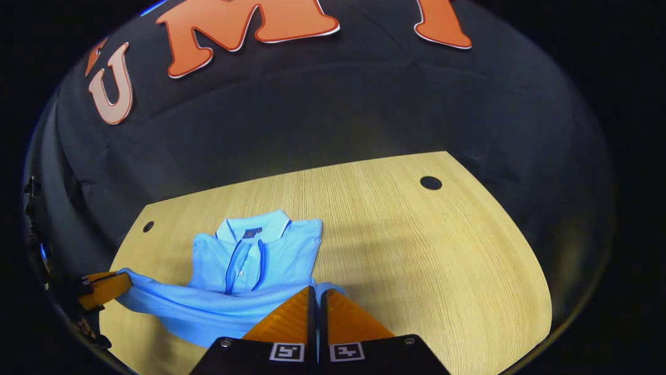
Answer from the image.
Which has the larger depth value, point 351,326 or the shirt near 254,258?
shirt near 254,258
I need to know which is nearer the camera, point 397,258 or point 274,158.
point 397,258
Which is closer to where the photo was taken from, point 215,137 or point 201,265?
point 201,265
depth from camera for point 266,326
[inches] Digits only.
3.0
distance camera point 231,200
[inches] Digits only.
18.3
